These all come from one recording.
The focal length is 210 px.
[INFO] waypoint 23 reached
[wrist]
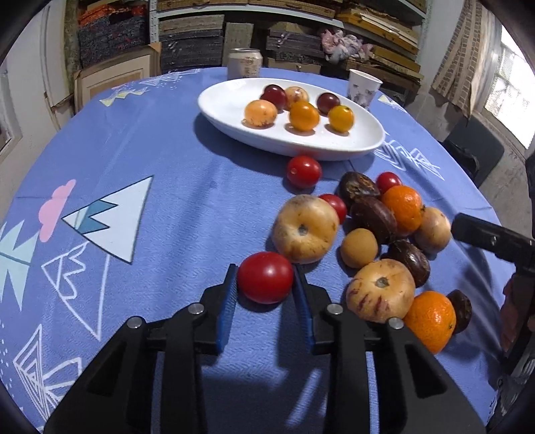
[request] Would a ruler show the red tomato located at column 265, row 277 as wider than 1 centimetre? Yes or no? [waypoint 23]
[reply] yes
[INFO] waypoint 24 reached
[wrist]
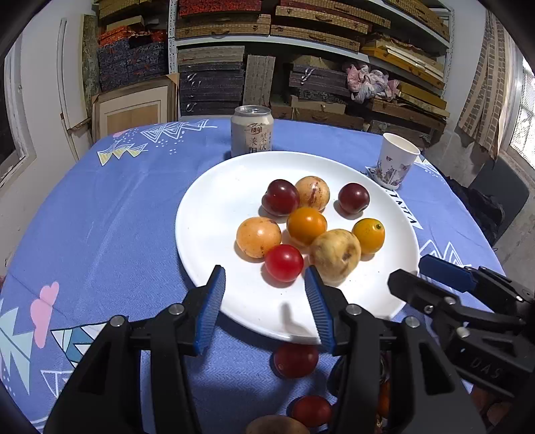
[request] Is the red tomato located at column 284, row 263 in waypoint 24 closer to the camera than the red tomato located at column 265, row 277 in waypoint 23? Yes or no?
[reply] no
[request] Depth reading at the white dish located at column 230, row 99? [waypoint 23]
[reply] 27.1 centimetres
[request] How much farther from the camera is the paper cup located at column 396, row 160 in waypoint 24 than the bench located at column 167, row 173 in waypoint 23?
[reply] 9.0 centimetres
